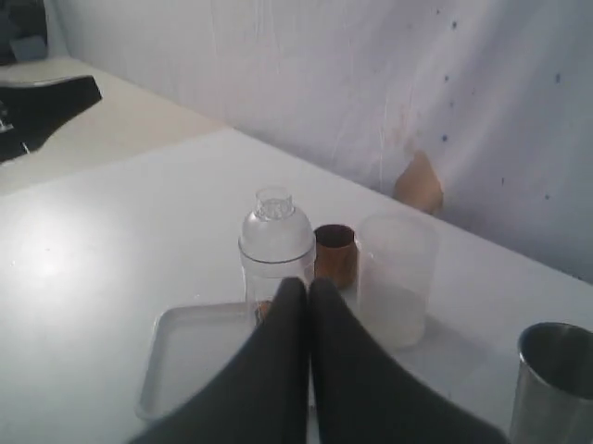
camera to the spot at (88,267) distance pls About 0.737 m.
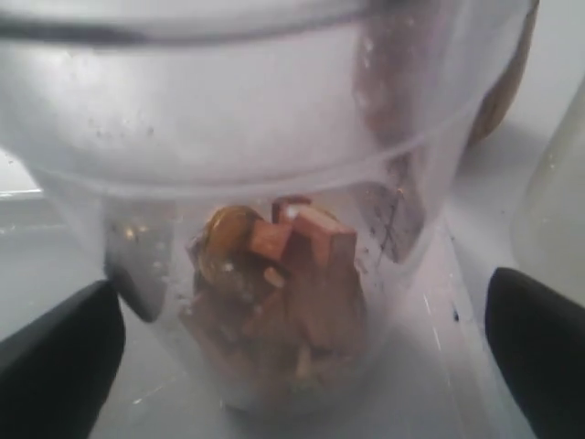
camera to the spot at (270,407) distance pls About 0.158 m.
